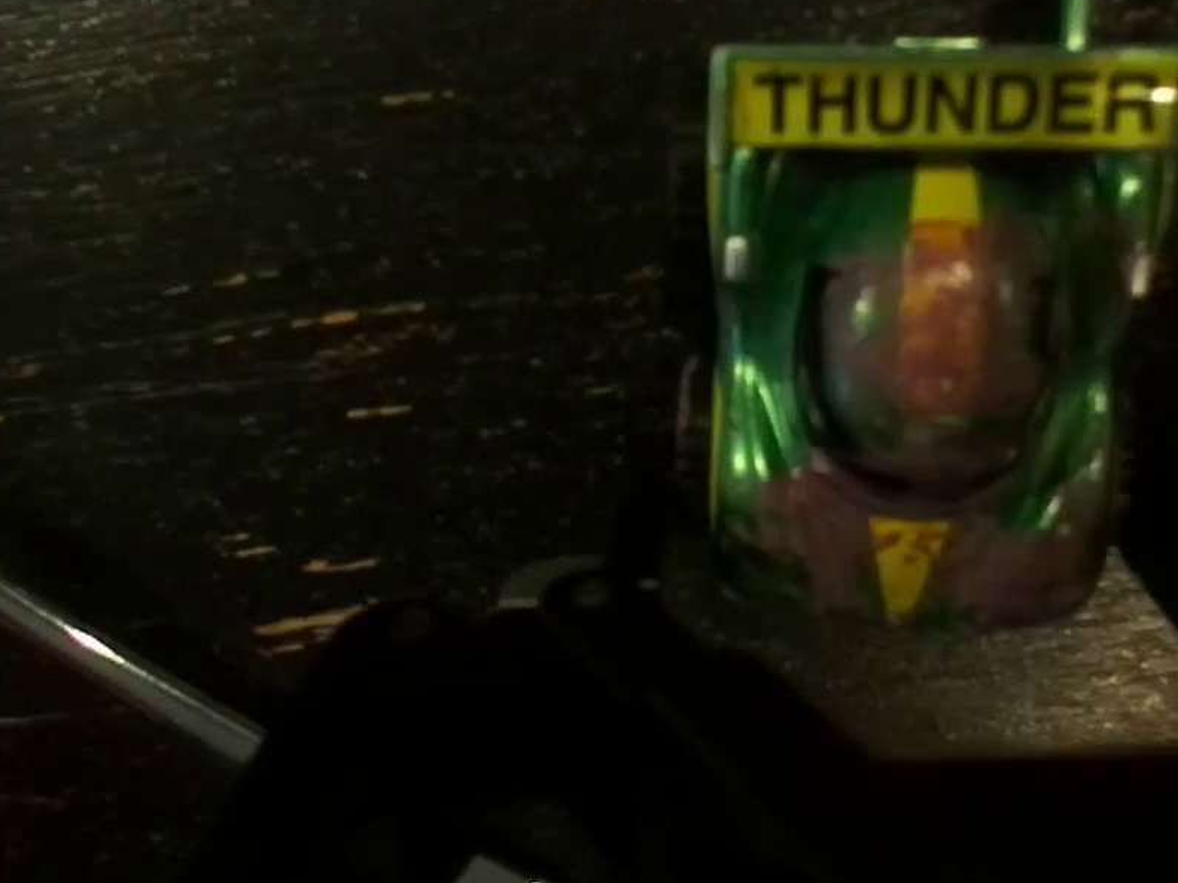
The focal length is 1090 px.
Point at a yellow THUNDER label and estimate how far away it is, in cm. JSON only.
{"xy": [1075, 101], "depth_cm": 11.7}
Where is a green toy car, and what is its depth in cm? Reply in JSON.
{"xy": [943, 171], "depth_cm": 12.1}
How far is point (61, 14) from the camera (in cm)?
16.9
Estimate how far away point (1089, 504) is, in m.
0.131
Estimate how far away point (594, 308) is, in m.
0.168
